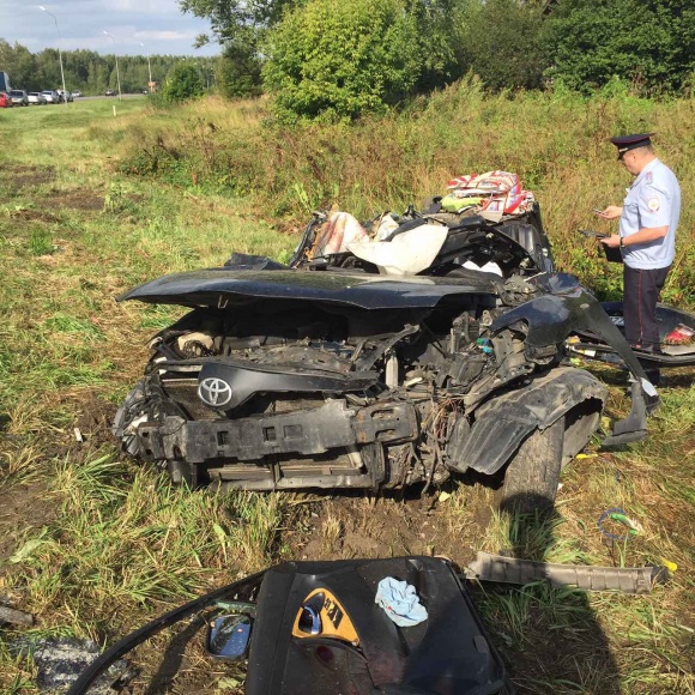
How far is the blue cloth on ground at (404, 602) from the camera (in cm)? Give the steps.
Opposite edges: (386, 576), (411, 627)
Physical size ≈ 18.3 cm
Size in the image = sqrt((411 - 386)^2 + (627 - 576)^2) = 57 px
Focal length ≈ 610 px
Distance = focal length * physical size / size in the image = 610 * 18.3 / 57 = 195.8 cm
